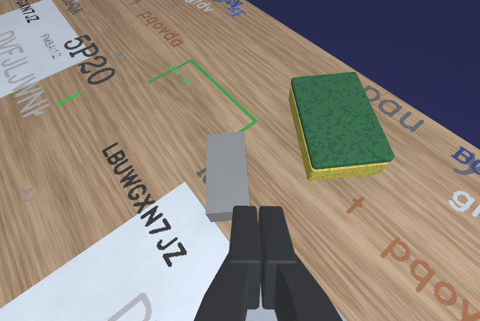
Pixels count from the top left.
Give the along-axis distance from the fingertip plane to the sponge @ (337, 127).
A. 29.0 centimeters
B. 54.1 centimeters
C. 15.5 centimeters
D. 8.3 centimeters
D

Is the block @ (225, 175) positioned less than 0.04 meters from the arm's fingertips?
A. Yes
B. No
B

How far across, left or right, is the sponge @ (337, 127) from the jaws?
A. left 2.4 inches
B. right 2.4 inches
B

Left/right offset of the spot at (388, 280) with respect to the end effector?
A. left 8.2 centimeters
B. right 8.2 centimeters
B

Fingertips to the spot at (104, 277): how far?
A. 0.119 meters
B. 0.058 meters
A

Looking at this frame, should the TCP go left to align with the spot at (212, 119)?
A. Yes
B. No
A

